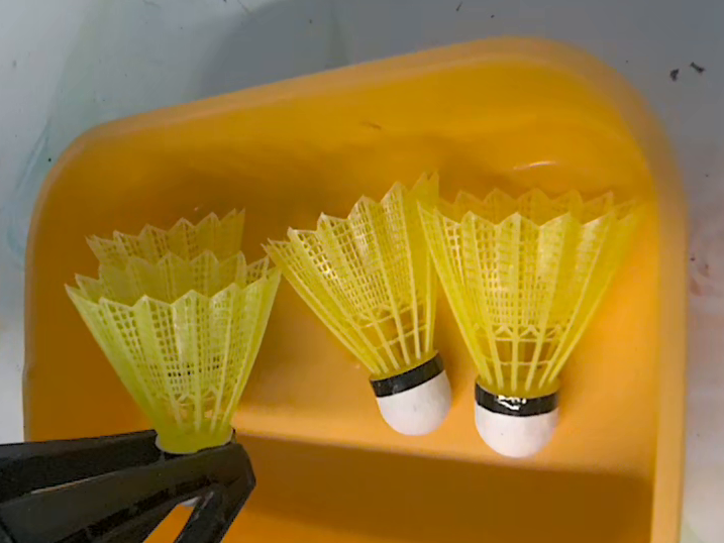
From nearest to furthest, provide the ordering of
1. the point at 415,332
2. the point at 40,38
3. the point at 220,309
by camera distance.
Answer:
the point at 220,309
the point at 415,332
the point at 40,38

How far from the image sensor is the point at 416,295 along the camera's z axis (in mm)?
234

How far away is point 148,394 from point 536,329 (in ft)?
0.387

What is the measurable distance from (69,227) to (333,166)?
0.354 feet

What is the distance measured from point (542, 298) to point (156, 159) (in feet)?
0.535

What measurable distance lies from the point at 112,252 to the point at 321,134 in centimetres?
8.5

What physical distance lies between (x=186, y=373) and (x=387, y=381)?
0.235ft

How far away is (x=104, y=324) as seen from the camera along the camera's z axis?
204 millimetres

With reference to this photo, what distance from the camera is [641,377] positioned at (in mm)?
220

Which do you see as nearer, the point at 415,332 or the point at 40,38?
the point at 415,332

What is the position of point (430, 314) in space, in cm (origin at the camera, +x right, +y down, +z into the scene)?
(2.3, 1.5, 23.6)

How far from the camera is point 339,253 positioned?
225mm

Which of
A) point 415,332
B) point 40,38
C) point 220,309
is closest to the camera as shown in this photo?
point 220,309

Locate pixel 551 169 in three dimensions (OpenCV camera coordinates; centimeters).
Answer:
(6.3, -3.1, 23.8)

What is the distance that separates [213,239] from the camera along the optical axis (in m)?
0.263

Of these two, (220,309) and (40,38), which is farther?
(40,38)

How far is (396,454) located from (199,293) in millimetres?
105

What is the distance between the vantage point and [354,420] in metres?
0.271

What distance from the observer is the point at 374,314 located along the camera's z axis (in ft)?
0.757

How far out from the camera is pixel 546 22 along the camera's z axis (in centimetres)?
25.0

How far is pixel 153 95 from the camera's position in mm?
347

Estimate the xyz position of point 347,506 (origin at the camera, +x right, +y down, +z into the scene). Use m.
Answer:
(-0.006, 0.090, 0.269)
